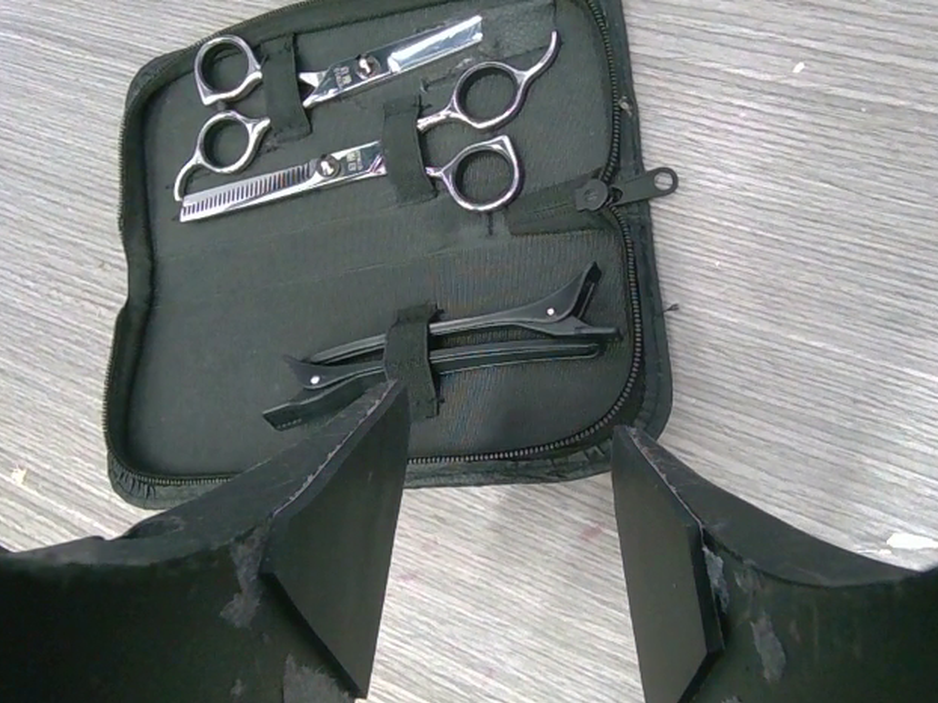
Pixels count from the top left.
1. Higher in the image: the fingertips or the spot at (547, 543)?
The fingertips.
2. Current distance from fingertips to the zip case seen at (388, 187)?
13.9 cm.
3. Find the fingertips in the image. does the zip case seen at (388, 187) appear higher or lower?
Higher.
